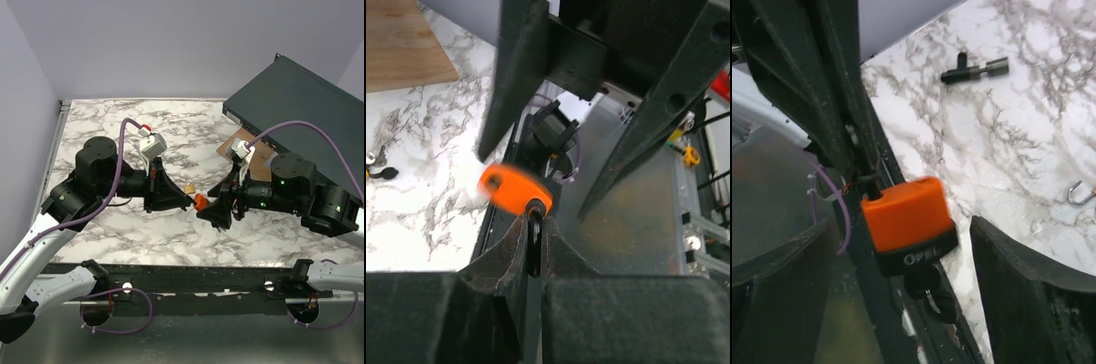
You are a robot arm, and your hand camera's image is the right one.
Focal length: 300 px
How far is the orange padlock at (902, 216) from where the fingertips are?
0.7 centimeters
